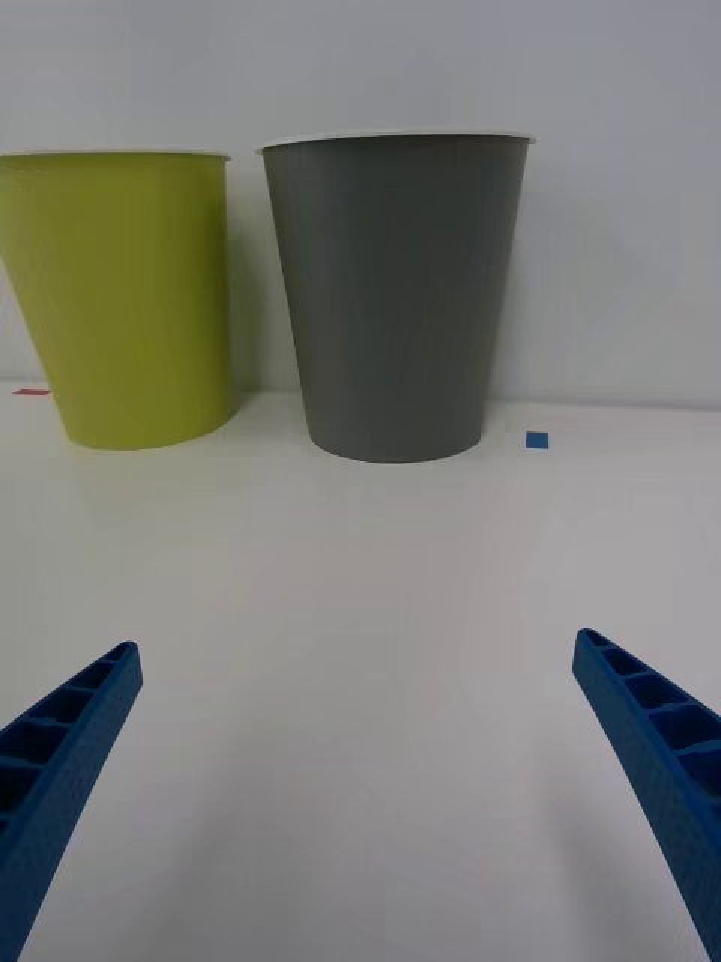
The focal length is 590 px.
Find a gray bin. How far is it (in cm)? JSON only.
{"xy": [394, 278], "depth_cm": 39.7}
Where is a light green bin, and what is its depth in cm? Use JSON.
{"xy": [123, 292], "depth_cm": 45.0}
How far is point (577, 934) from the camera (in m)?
0.168
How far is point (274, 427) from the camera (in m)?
0.549
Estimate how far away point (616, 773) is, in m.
0.214
